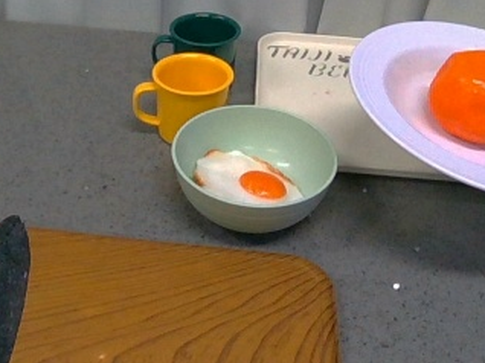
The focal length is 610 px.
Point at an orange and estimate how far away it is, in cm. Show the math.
Location: (482, 87)
Edges: (479, 51), (479, 144)
Span in the image = 144 − 51 = 93 px
Real span ≈ 7.2 cm
Depth = focal length × real span ÷ span in the image = 610 × 7.2 ÷ 93 = 47.2 cm
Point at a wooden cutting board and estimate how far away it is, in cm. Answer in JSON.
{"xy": [170, 362], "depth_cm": 37.8}
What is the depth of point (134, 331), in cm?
39.6
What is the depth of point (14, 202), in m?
0.510
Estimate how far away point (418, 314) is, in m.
0.433
